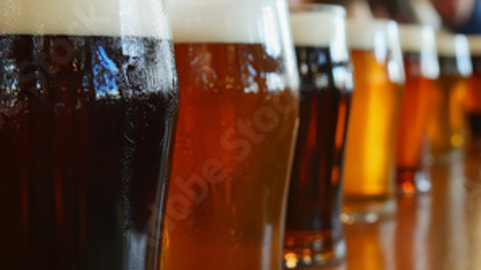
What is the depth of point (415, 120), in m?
1.394
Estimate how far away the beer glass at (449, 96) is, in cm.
176.8
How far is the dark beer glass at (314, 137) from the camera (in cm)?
89.3
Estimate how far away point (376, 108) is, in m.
1.150
